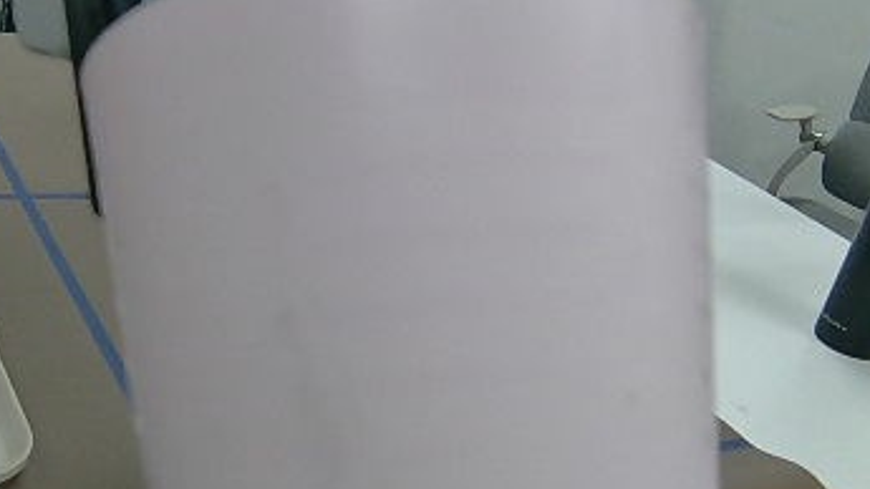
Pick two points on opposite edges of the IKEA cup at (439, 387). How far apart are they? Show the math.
True size ≈ 7.6 cm
Edges: (131, 399), (708, 378)
Size in pixels = √((708 - 131)² + (399 - 378)²) = 577 px
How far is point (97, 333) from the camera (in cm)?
75.8
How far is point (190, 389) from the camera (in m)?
0.146
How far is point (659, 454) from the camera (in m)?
0.146
